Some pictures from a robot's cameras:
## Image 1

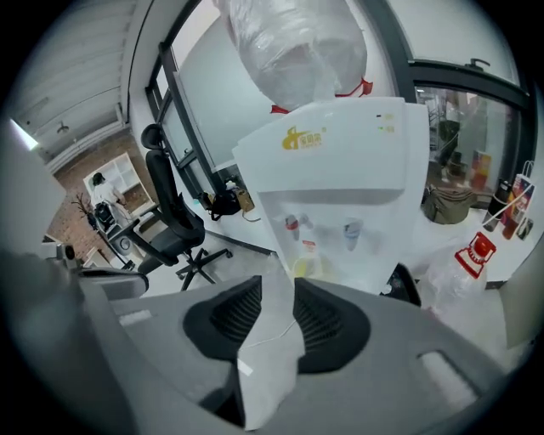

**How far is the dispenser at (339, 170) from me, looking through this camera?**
14.9 cm

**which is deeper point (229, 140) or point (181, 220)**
point (229, 140)

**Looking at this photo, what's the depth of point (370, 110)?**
9.2 cm

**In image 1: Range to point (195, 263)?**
100.3 cm

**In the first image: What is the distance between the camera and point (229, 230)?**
125.7 cm

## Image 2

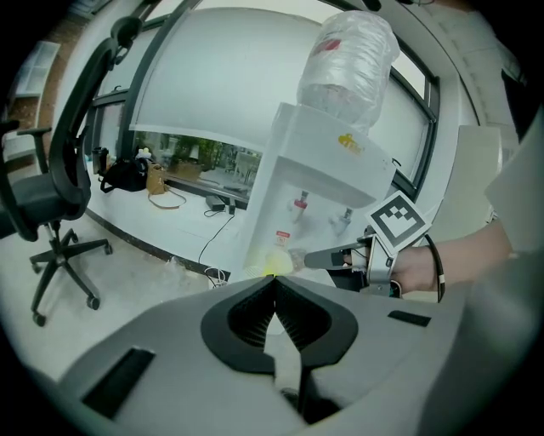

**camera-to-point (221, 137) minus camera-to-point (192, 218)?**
16.6 cm

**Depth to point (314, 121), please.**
19.1 cm

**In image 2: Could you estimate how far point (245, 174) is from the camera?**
92.3 cm

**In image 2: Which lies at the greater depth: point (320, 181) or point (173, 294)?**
point (173, 294)

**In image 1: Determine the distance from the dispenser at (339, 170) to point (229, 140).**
117.4 cm

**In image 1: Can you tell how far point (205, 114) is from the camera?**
95.9 cm

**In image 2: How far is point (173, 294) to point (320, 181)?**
85.1 cm

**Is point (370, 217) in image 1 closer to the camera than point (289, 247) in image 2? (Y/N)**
Y

